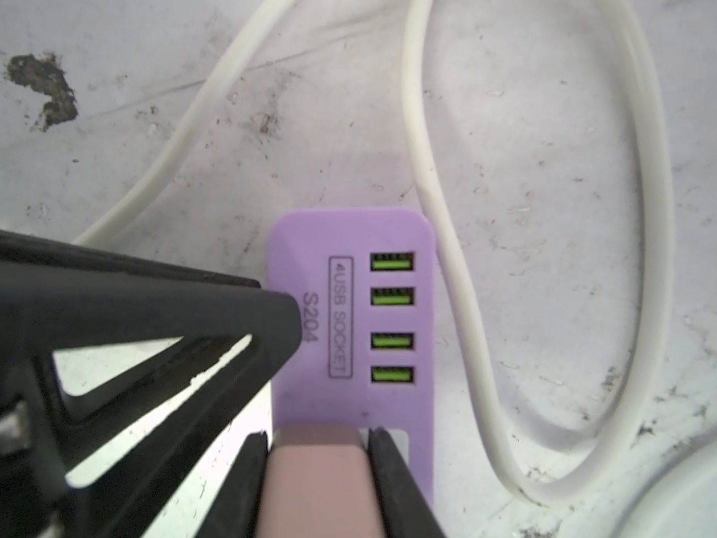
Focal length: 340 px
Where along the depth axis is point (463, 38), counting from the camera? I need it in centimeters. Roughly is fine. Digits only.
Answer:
12
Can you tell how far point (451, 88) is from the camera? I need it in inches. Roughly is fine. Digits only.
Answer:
5
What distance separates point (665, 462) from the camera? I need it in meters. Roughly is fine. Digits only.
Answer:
0.15
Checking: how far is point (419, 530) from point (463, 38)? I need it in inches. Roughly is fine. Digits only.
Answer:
5
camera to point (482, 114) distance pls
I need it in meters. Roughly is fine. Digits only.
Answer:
0.13
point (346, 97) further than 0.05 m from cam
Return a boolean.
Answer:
true
